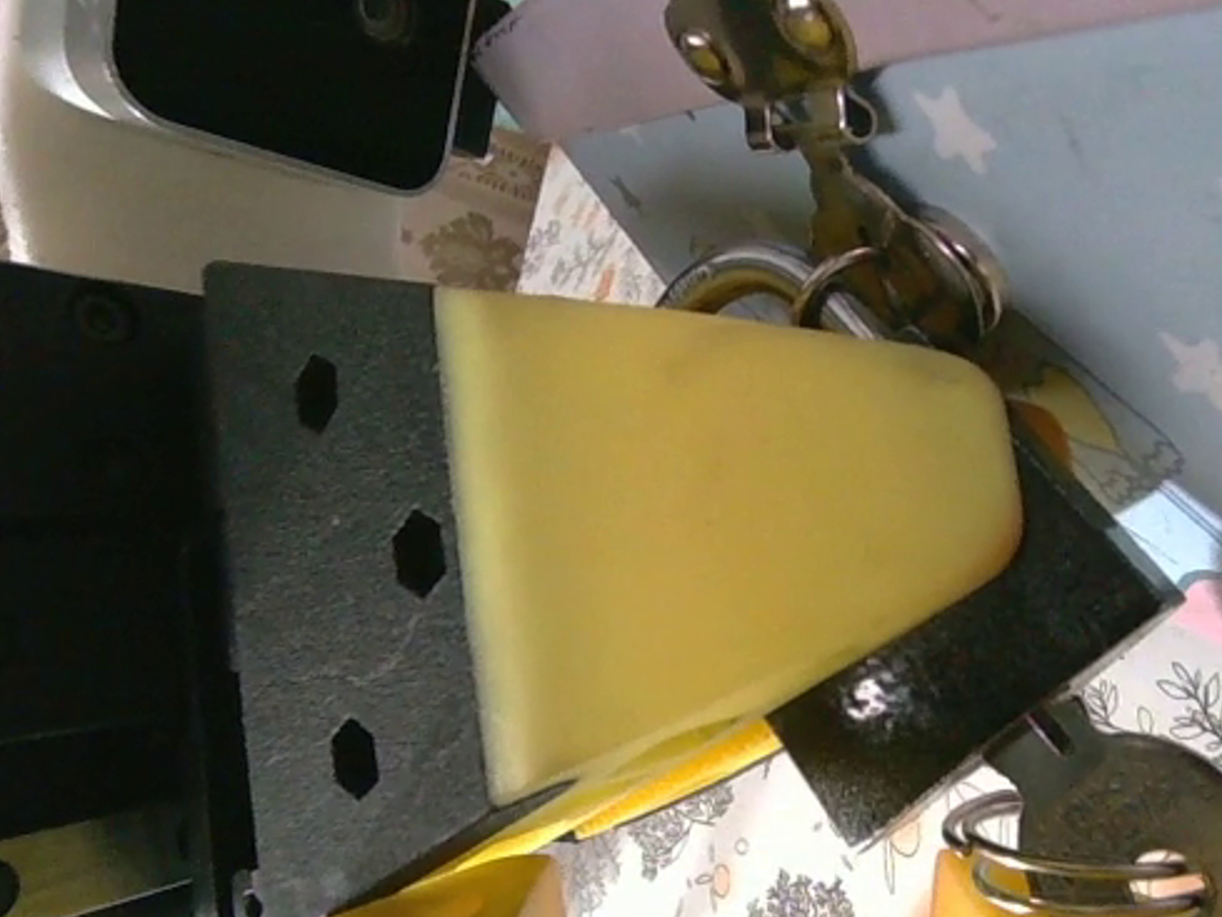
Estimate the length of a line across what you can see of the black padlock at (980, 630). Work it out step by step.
Actual size ≈ 3.2 cm
Edge pixels: (810, 785), (1108, 515)
Size in the image = sqrt((1108 - 810)^2 + (785 - 515)^2) = 402 px
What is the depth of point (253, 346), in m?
0.08
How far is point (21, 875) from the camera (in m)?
0.09
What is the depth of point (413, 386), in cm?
6.6
